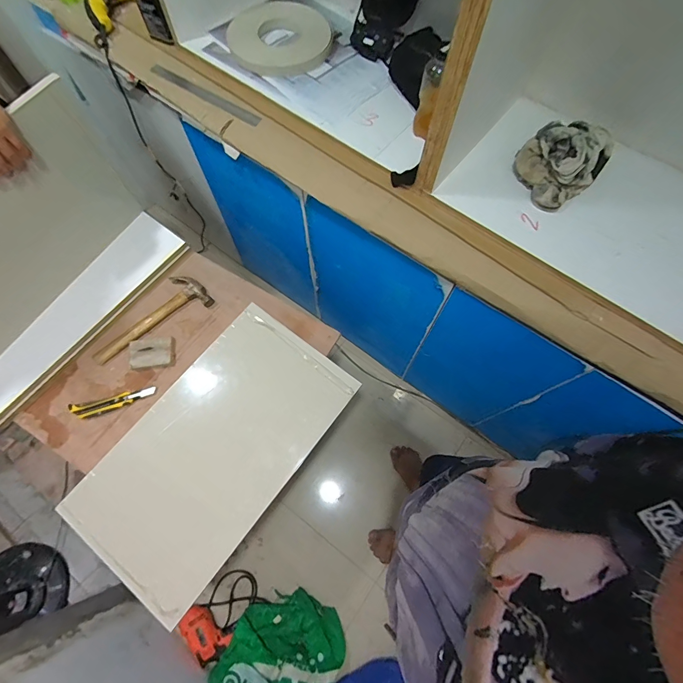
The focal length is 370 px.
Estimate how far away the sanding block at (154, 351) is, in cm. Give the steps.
Edge pixels: (128, 353), (175, 353)
Physical span across the view ≈ 12.0 cm
Span in the image = 175 - 128 = 47 px
Depth = focal length × physical span / span in the image = 370 × 12.0 / 47 = 94.5 cm
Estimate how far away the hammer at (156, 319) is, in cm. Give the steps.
Edge pixels: (94, 359), (210, 296)
Physical span across the view ≈ 35.6 cm
Span in the image = √((210 - 94)² + (359 - 296)²) = 132 px
Depth = focal length × physical span / span in the image = 370 × 35.6 / 132 = 99.8 cm
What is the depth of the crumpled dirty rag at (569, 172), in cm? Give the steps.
Edge pixels: (525, 187), (604, 128)
Physical span across the view ≈ 18.8 cm
Span in the image = √((604 - 525)² + (187 - 128)²) = 99 px
Depth = focal length × physical span / span in the image = 370 × 18.8 / 99 = 70.3 cm
